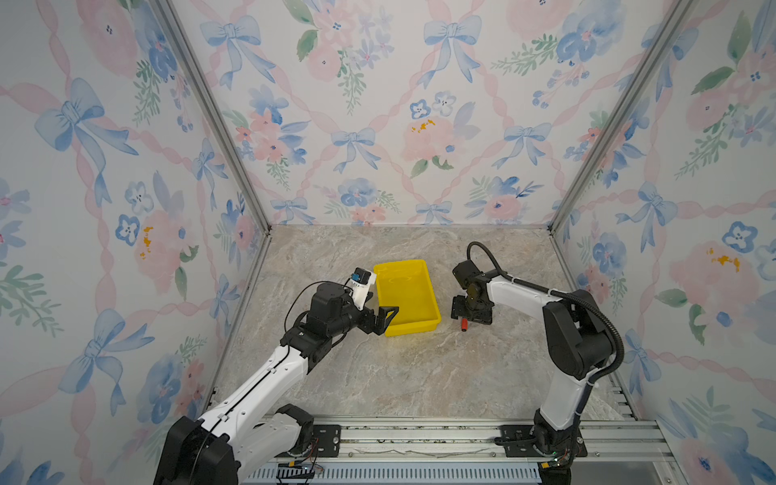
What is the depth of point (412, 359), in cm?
89.1
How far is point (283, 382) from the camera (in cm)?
51.1
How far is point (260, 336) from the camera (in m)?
0.934
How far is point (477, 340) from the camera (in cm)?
92.5
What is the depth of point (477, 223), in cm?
125.4
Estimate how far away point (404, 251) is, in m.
1.148
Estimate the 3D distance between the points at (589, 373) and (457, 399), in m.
0.382
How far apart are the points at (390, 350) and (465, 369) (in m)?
0.227
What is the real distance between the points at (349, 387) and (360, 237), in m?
0.564
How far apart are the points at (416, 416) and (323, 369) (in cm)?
28.7
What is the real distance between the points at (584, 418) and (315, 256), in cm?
96.4
